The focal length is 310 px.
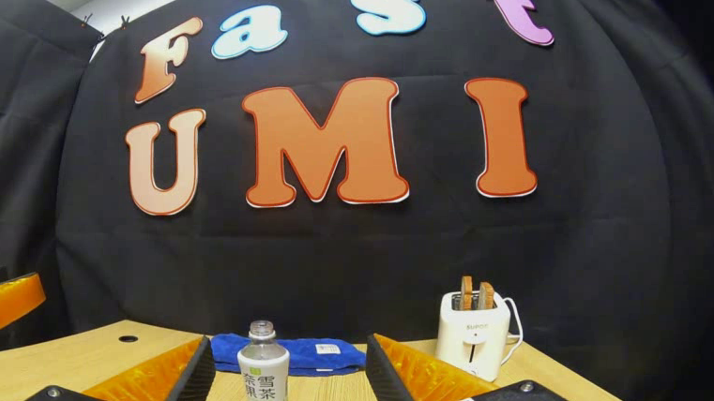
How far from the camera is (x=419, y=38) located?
24.88 inches

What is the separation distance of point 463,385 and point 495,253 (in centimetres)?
55.9

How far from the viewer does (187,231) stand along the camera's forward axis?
25.45 inches

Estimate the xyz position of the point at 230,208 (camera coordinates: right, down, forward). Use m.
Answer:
(-0.289, 0.020, 0.644)

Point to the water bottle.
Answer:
(264, 394)

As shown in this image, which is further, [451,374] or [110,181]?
[110,181]

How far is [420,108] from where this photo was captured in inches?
24.31

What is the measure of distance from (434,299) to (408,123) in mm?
424

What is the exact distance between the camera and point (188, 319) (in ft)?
2.067

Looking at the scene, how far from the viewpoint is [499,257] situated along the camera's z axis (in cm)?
58.4

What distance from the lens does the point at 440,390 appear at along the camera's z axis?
0.090m

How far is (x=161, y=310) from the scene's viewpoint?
635 mm

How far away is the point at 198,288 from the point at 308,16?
0.872m

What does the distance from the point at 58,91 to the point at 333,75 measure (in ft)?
3.513

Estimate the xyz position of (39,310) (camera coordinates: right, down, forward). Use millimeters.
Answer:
(-951, 399, 466)

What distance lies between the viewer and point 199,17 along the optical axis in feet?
2.320

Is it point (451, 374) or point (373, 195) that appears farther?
point (373, 195)
